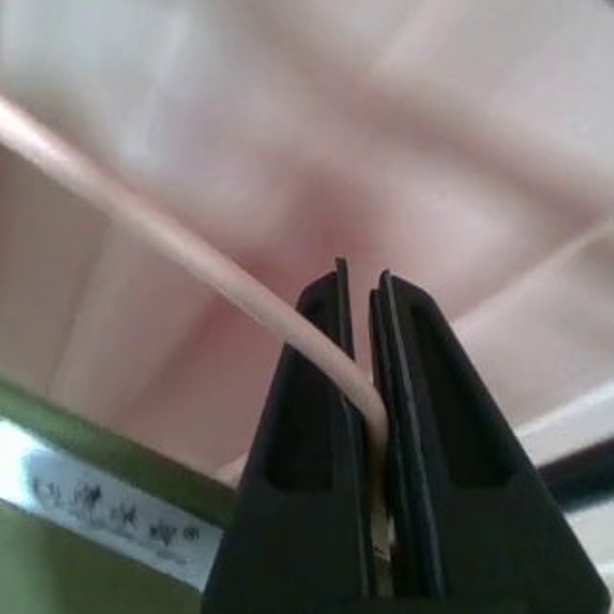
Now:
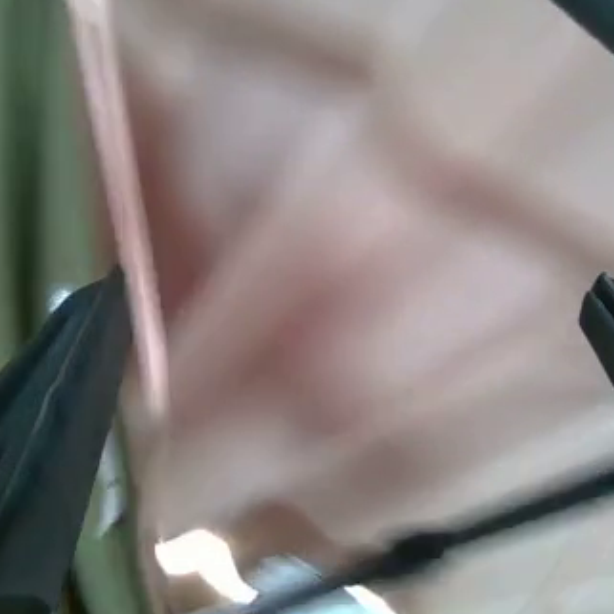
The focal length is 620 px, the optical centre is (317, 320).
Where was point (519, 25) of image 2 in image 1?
out of view
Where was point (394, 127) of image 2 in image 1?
[289, 63]
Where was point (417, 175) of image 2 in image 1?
[330, 124]
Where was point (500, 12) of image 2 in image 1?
out of view
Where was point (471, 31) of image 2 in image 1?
out of view
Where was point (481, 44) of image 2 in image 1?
out of view
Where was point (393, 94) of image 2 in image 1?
[277, 19]
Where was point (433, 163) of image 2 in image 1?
[346, 108]
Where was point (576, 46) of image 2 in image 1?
out of view
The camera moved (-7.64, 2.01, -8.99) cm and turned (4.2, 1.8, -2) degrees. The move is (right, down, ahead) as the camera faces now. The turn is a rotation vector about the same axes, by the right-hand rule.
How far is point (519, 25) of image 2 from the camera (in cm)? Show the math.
In image 1: out of view, so can't triangulate
Estimated depth ≈ 37.1 cm
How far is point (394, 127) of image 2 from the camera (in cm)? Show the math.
In image 1: (289, 63)
Lens distortion: small
Corrected for the turn = (289, 63) rotated by (-4.2, -1.8, 2) degrees = (278, 113)
Parallax in x = 278 - 394 = -116 px
Pixels from centre = 278 - 317 = -39 px
Depth = (focal length · move right - pixels from centre · move ahead) / parallax = (620 · (-7.64) - (-39) · (-8.99)) / (-116) = (-4736.8 - 350.61) / (-116) = -5087.41 / (-116) = 43.9 cm
